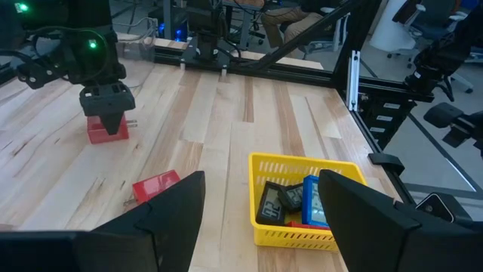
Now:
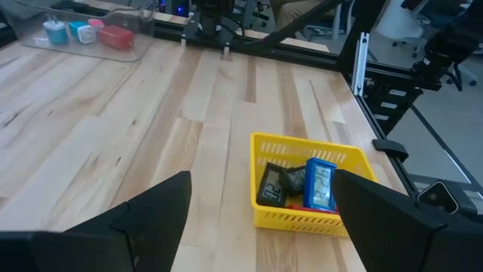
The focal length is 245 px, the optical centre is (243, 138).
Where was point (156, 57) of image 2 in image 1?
[157, 82]
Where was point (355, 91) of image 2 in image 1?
[349, 107]
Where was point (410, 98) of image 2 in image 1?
[404, 111]
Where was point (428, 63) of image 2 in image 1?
[419, 76]
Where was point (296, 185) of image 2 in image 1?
[294, 202]
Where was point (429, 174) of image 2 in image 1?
[431, 184]
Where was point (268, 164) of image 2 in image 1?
[267, 182]
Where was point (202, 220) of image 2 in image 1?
[204, 240]
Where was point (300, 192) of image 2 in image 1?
[299, 209]
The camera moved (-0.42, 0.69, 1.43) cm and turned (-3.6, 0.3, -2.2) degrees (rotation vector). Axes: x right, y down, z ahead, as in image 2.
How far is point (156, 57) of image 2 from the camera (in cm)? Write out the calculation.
Same point in image 1: (157, 82)
Lens distortion: small
With the camera's turn undone = (157, 82) rotated by (3.6, -0.3, 2.2) degrees = (157, 62)
Disparity in y = 62 − 57 = 5 px, too small to triangulate
Depth ≈ 53.9 cm
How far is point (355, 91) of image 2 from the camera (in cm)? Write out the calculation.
Same point in image 1: (349, 107)
Lens distortion: small
With the camera's turn undone = (349, 107) rotated by (3.6, -0.3, 2.2) degrees = (350, 95)
Disparity in x = 350 − 355 = -5 px, too small to triangulate
Depth ≈ 57.8 cm
